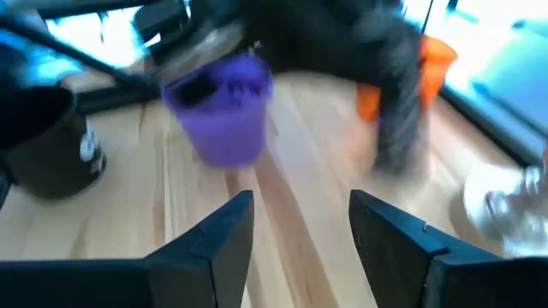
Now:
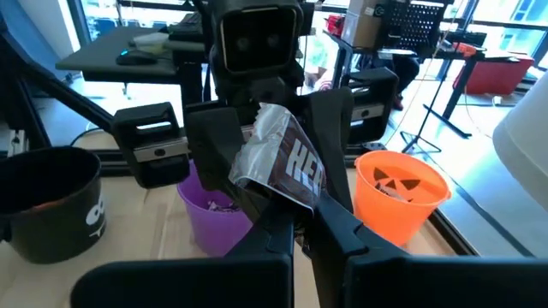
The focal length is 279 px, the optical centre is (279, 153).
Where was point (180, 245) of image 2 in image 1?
[184, 167]
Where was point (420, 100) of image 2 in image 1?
out of view
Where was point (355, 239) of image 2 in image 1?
on the gripper
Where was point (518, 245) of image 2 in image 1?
[529, 127]
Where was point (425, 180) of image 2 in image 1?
[433, 56]
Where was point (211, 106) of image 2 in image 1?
moved
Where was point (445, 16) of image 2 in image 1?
out of view
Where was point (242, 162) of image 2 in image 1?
moved
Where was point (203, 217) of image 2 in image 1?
[196, 129]
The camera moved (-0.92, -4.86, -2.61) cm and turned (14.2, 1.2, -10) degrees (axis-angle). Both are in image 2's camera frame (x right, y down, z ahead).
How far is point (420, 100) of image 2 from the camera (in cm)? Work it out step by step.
Same point in image 1: out of view, so can't triangulate
Estimated depth ≈ 345.5 cm
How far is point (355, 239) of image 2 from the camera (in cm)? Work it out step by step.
Same point in image 1: it moves with the camera, so can't triangulate
Estimated depth ≈ 6.6 cm
